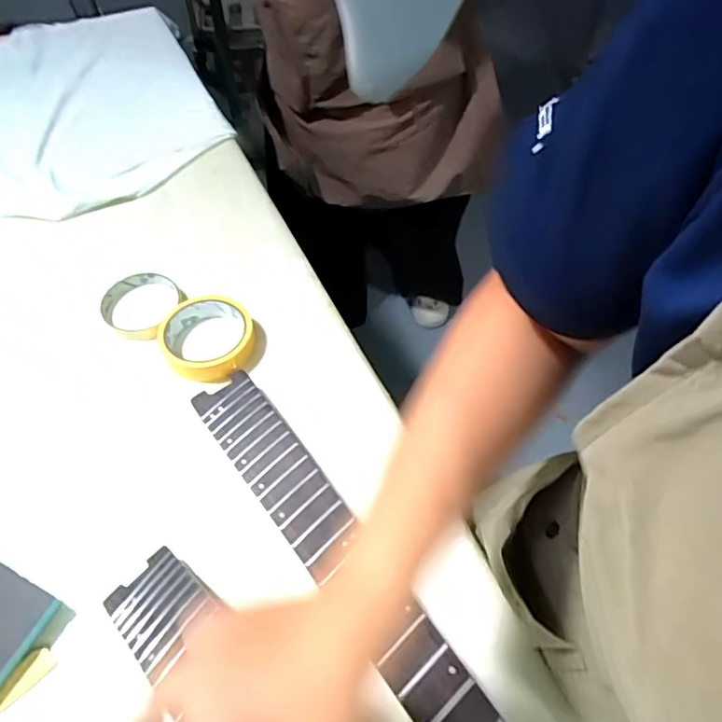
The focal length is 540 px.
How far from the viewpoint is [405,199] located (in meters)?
1.08

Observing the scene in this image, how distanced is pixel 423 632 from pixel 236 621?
17.1cm

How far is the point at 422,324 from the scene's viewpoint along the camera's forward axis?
1528 millimetres

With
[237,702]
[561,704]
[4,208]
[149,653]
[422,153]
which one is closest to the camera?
[237,702]

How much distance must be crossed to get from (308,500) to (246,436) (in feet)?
0.26

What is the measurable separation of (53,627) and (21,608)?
2.6 centimetres

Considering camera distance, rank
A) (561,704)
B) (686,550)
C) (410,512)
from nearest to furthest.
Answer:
(686,550) < (410,512) < (561,704)

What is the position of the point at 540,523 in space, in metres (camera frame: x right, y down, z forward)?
(0.128, 0.116, 0.387)

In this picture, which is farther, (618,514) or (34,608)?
(34,608)

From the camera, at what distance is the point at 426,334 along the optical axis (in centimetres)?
152.4

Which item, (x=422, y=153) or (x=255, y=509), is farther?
(x=422, y=153)

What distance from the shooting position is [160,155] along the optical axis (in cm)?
73.1

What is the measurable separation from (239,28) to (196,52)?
7.71 inches

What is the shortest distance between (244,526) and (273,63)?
823 millimetres

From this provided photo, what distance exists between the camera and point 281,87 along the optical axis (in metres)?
0.97

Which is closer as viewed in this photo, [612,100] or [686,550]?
[686,550]

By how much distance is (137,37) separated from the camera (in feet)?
2.92

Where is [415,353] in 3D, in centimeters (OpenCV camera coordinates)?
(15.2, -2.2, 150.8)

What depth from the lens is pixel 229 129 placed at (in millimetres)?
763

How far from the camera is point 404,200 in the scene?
1.08 meters

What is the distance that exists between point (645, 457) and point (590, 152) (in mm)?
116

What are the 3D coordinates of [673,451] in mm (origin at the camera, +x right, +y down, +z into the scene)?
(92, 27, 160)

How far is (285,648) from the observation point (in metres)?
0.24
